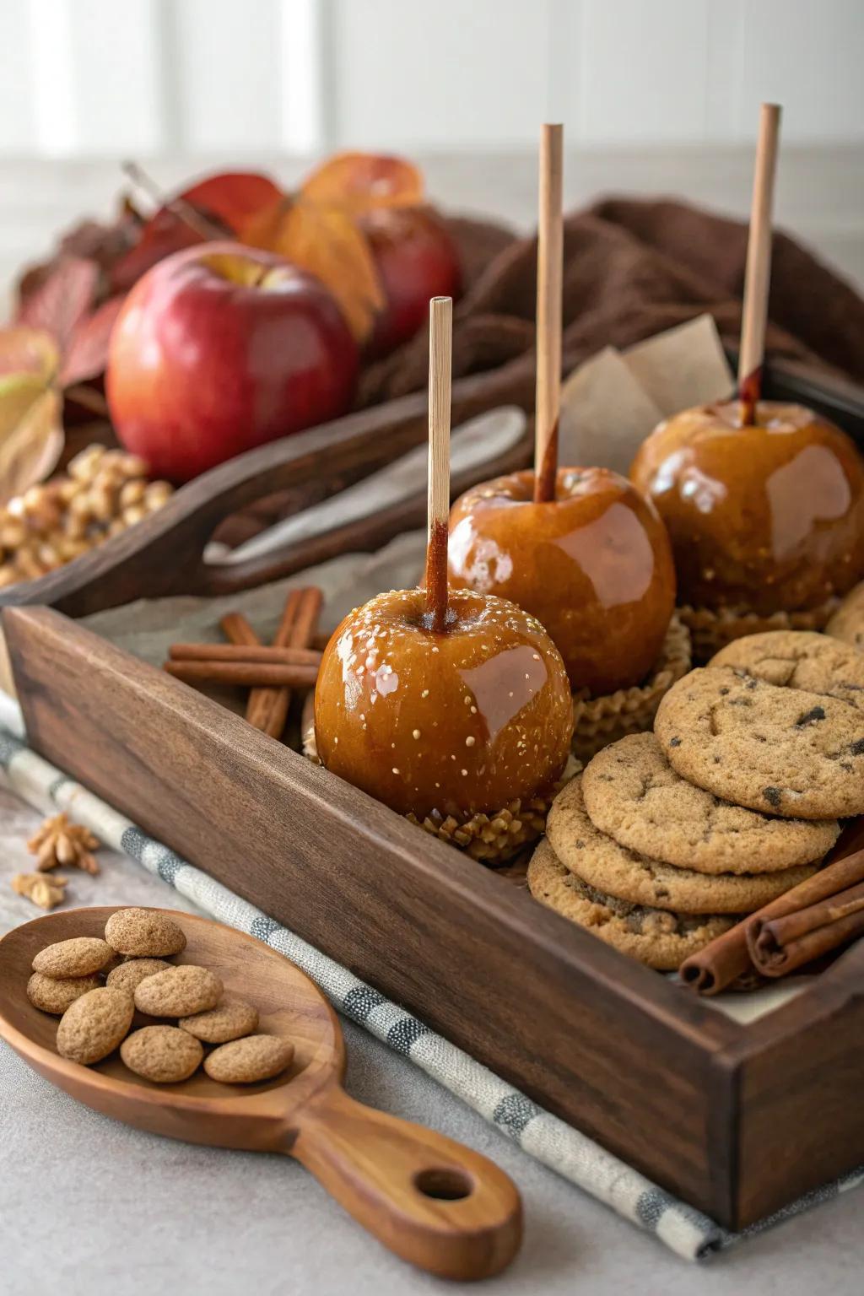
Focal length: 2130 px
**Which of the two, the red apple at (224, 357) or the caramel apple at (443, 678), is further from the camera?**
The red apple is farther.

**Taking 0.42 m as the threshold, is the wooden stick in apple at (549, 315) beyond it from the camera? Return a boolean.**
true

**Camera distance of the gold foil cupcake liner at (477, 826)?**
0.603 m from the camera.

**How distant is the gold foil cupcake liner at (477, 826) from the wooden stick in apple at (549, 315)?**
approx 0.161 m

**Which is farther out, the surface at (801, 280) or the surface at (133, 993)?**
My answer is the surface at (801, 280).

